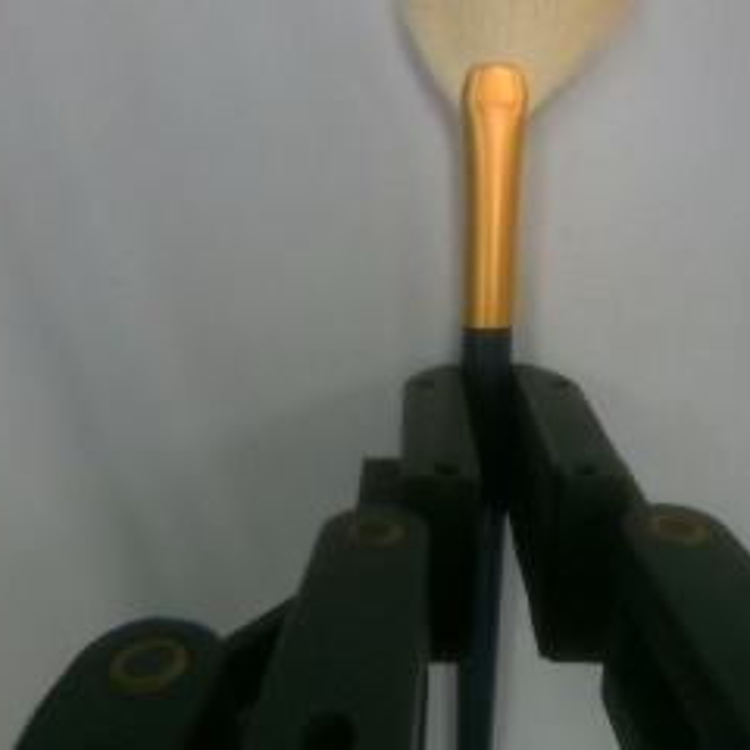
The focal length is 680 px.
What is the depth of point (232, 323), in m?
0.110
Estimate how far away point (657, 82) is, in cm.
10.1
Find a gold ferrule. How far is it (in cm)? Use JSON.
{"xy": [492, 85], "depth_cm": 8.4}
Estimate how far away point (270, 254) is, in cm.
10.7
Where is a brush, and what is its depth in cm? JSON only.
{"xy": [507, 48], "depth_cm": 8.5}
